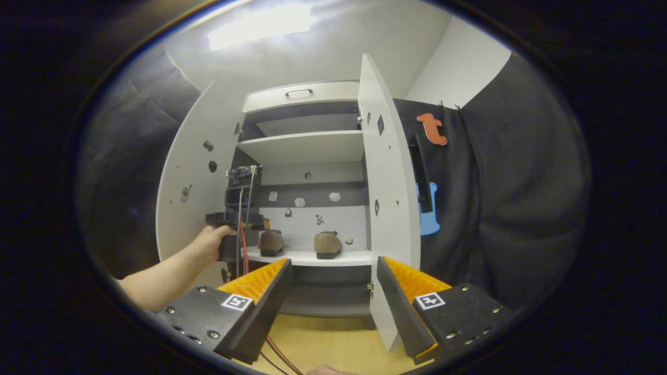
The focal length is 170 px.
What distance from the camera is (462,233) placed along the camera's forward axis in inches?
29.32

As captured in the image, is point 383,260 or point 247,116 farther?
point 247,116

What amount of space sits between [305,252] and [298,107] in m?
0.65

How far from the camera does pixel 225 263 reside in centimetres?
41.4

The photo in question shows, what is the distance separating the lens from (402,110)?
2.918 feet

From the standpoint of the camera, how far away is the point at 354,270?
25.34 inches

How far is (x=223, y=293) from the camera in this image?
0.06 meters

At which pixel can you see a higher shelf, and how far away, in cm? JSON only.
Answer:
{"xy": [305, 146], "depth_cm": 61.6}

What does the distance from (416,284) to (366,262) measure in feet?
1.14

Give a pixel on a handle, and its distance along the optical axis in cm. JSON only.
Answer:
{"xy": [299, 91], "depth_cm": 57.1}

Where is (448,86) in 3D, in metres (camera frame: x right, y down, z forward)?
(1.047, -1.099, 0.963)

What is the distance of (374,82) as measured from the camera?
0.28 metres

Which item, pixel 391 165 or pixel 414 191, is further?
pixel 391 165

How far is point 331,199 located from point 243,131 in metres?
0.50

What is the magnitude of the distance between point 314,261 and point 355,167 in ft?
1.65

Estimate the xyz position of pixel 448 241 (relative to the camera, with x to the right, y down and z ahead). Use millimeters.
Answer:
(645, 323, 750)

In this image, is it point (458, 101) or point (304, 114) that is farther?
point (458, 101)

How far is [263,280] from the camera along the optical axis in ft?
0.32

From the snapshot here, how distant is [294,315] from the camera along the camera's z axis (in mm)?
357
